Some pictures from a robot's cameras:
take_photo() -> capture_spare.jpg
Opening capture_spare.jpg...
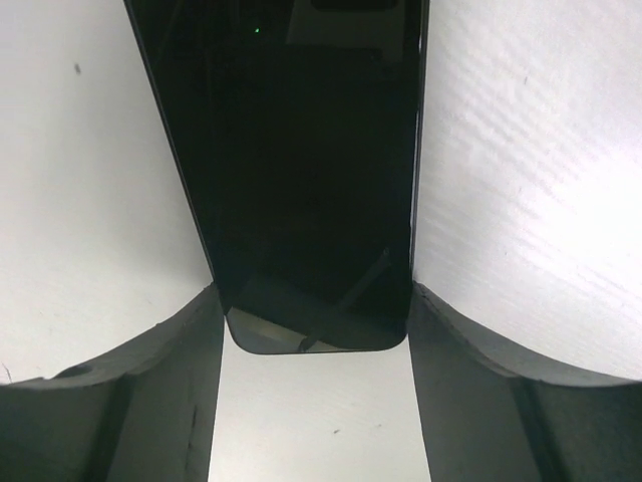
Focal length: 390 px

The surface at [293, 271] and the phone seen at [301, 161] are 41 mm apart.
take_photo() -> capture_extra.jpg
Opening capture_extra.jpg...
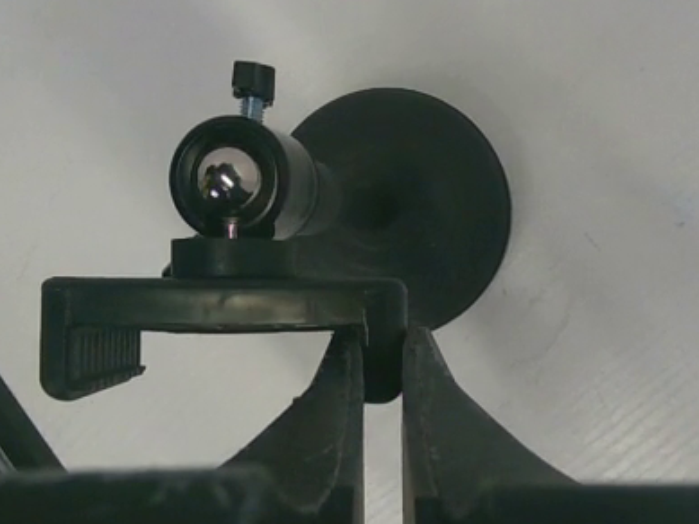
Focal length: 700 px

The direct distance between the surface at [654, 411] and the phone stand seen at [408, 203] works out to 136 mm.
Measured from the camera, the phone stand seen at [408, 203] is 304 mm away.
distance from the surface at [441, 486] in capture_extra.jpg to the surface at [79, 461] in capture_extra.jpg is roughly 332 mm
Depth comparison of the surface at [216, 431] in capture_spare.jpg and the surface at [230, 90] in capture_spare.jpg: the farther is the surface at [216, 431] in capture_spare.jpg.
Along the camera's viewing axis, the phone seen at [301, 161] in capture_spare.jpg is 114 mm out.
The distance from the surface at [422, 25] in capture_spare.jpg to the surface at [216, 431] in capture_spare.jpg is 214 mm.
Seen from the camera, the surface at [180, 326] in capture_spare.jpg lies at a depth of 102 mm.
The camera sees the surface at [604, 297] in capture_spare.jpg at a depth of 141 mm.
